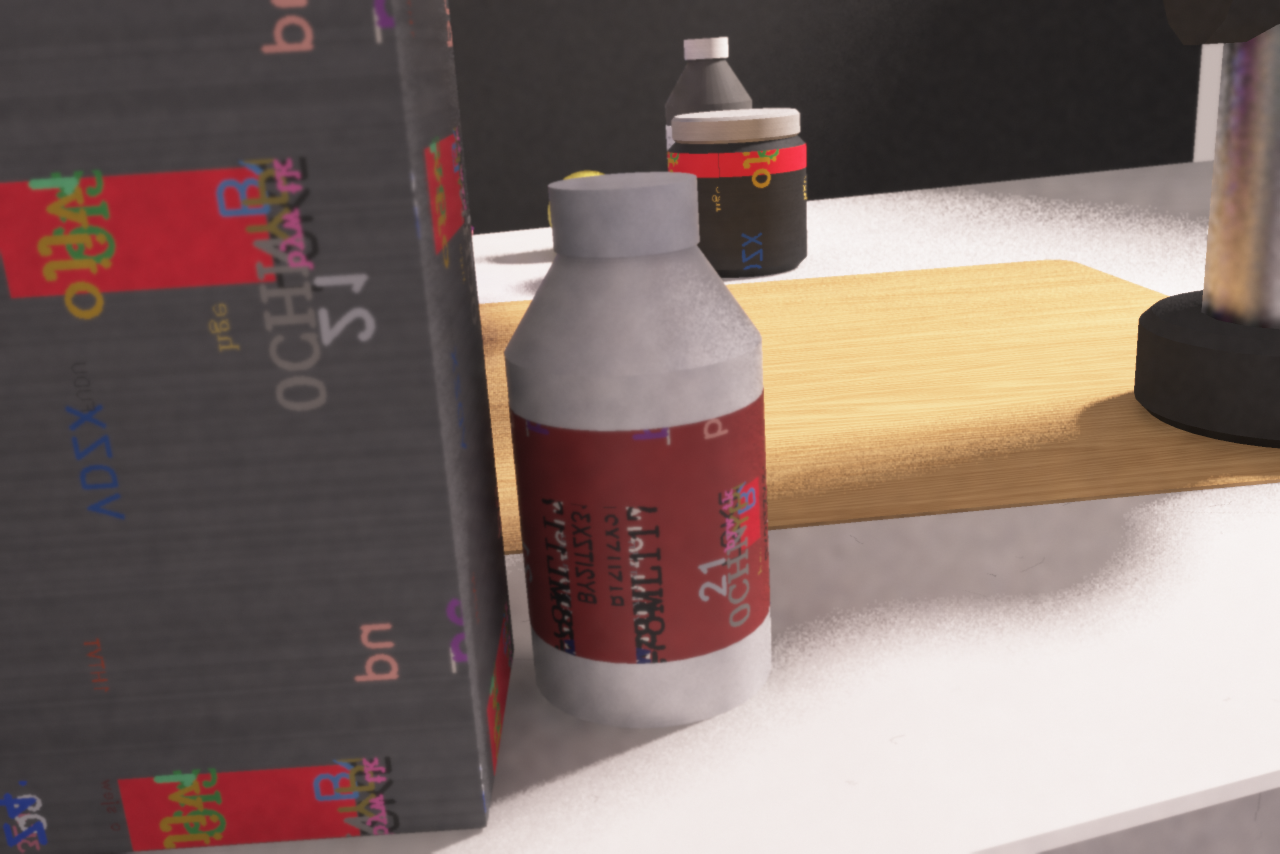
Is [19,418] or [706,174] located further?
[706,174]

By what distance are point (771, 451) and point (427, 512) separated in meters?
0.224

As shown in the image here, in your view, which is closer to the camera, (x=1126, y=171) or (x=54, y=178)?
(x=54, y=178)

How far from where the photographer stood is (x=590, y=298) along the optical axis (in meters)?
0.232

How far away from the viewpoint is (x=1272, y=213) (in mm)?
379

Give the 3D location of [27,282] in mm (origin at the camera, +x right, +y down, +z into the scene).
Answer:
(-96, -23, 187)

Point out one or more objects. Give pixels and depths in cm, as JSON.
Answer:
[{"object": "jar", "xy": [746, 187], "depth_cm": 70.0}]

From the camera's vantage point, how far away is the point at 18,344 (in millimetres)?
190

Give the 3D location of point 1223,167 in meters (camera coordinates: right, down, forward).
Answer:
(0.191, -0.085, 0.393)

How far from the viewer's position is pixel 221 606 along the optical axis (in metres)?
0.204

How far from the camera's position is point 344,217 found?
0.185 meters

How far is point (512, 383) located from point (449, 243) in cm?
3.5

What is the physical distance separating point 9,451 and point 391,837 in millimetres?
94

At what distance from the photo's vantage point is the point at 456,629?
0.207 meters

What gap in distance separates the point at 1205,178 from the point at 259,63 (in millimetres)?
1023

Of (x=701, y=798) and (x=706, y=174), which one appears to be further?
(x=706, y=174)

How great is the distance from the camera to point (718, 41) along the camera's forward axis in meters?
0.812

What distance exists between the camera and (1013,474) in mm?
374
